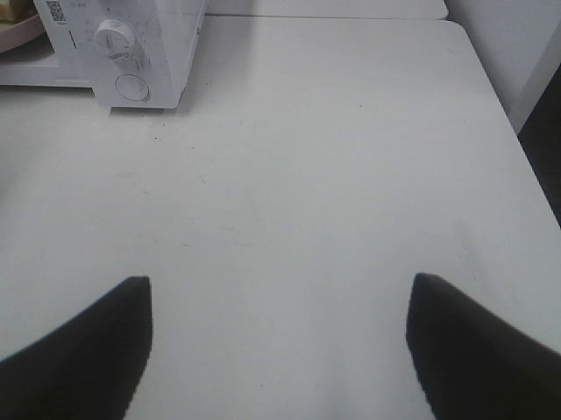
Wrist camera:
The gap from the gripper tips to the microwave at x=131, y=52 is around 40.9 cm.
